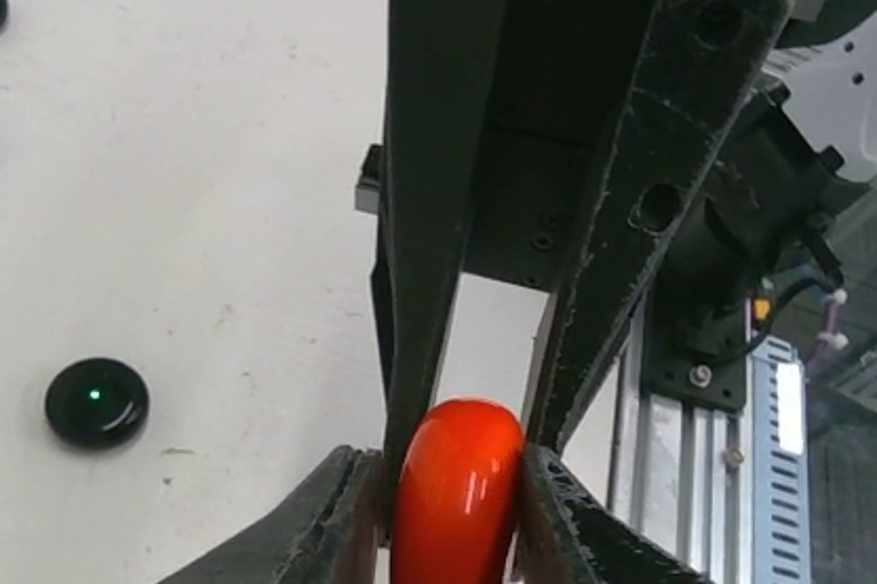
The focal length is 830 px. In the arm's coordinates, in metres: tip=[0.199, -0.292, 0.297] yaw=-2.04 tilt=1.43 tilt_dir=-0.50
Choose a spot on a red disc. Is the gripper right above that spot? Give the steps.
Red disc: pixel (452, 540)
Going straight down, the gripper lands at: (446, 464)
Offset right in the picture ≈ -0.001 m
Offset up in the picture ≈ -0.017 m
Picture right, in the arm's axes = (cos(yaw), sin(yaw)) = (cos(-2.04), sin(-2.04)) = (-0.452, -0.892)
Picture up, in the arm's axes = (-sin(yaw), cos(yaw)) = (0.892, -0.452)
Move = offset right · picture right + offset up · picture up = -0.001 · (-0.452, -0.892) + (-0.017) · (0.892, -0.452) = (-0.015, 0.009) m
New position = tip + move = (0.199, -0.292) + (-0.015, 0.009) = (0.184, -0.283) m
Length of the move = √((-0.015)² + 0.009²) = 0.017 m
Lined up (within 0.02 m)? 0.017 < 0.02, so yes
